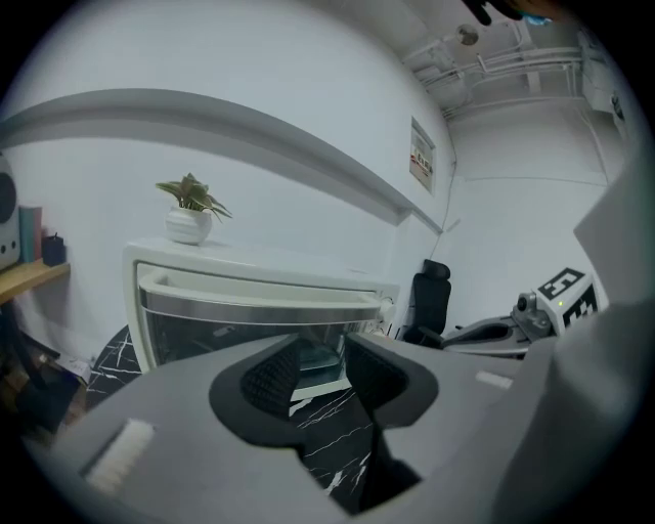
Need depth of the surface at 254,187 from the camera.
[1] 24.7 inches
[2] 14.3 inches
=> 1
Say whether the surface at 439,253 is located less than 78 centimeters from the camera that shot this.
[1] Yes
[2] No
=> 2
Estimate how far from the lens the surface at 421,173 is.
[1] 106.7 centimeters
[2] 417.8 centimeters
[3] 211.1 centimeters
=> 1
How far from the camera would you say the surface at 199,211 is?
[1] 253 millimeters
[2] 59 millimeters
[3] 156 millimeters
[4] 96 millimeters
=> 3
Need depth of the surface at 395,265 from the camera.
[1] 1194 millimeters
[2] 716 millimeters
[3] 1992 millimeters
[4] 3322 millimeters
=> 1
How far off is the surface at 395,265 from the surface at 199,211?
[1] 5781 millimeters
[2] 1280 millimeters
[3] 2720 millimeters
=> 2
